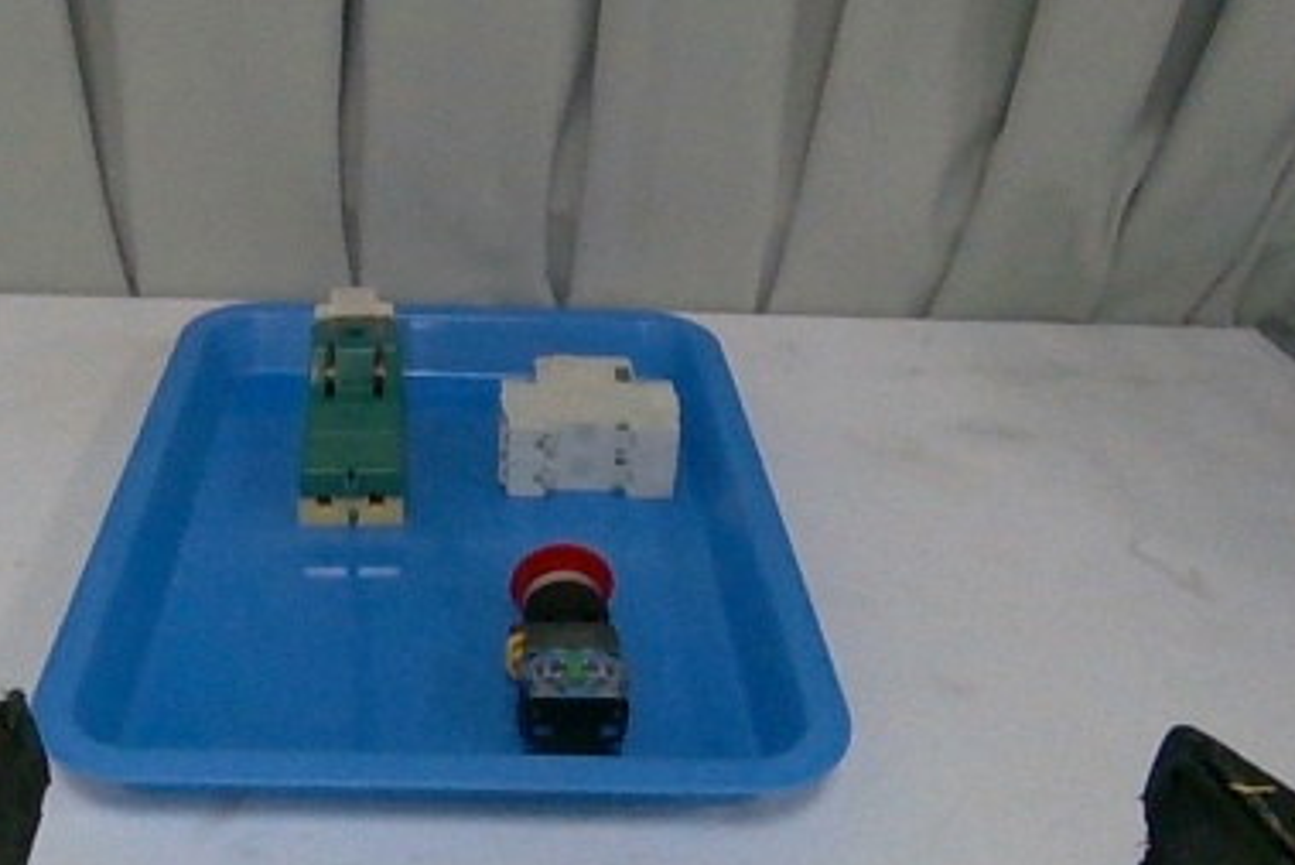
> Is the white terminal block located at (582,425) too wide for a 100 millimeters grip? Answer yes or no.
No
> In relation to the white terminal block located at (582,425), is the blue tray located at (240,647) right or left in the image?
Left
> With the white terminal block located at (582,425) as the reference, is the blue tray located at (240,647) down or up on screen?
Down
